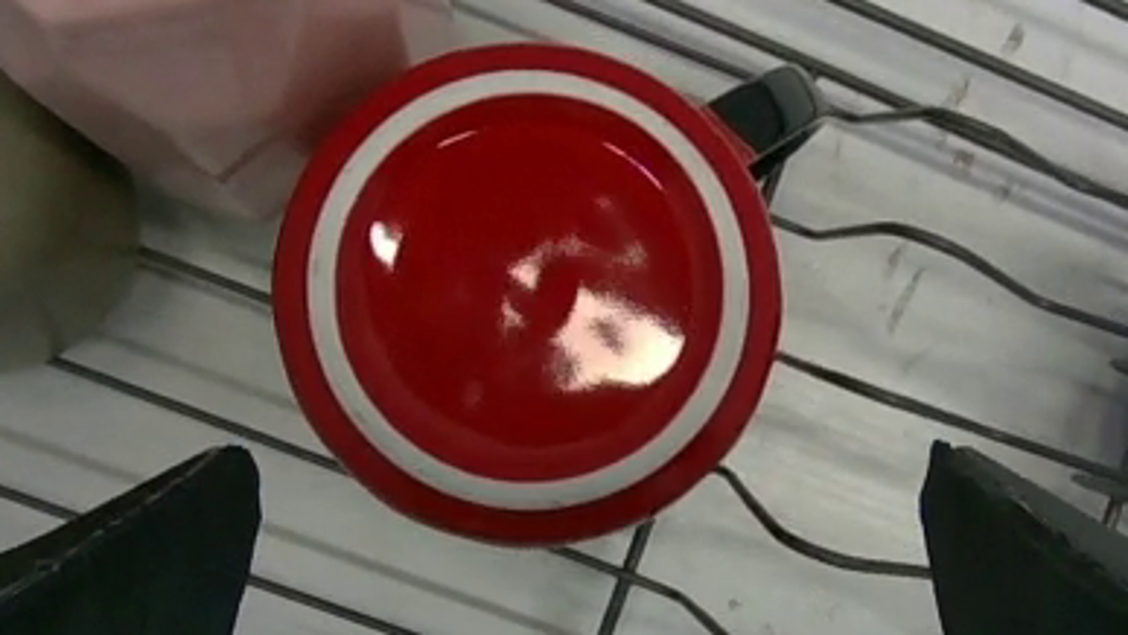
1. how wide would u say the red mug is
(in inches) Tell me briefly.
roughly 3.1 inches
